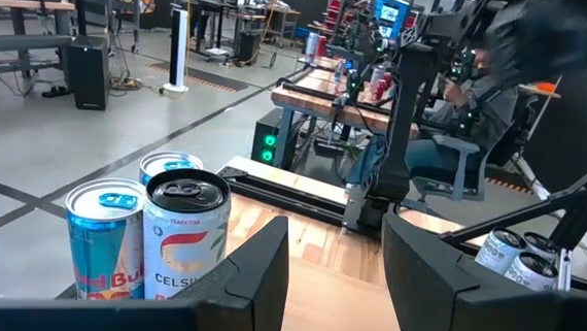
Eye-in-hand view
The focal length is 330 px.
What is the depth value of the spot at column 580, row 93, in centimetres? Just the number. 317.5
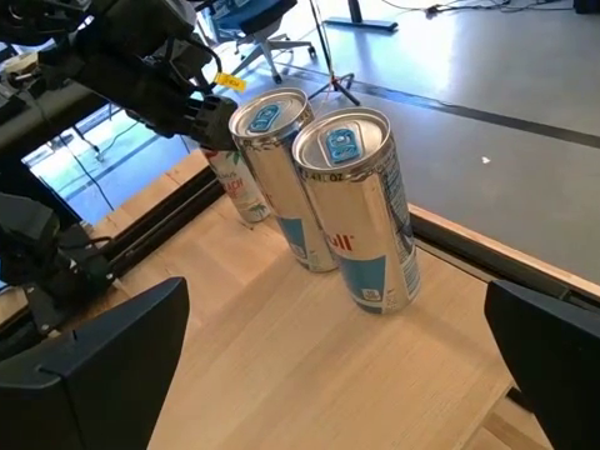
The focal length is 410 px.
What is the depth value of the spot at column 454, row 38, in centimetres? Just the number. 262.3
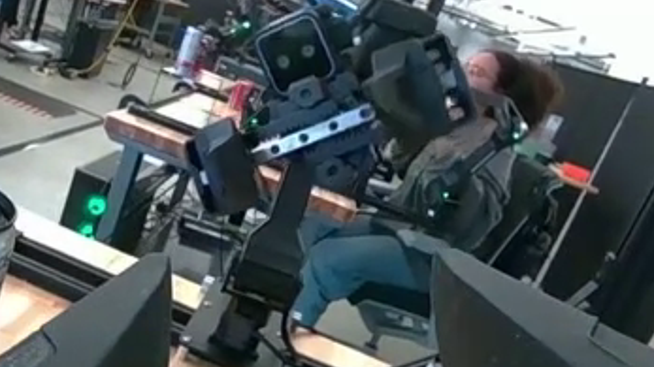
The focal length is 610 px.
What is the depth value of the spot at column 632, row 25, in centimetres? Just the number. 457.7
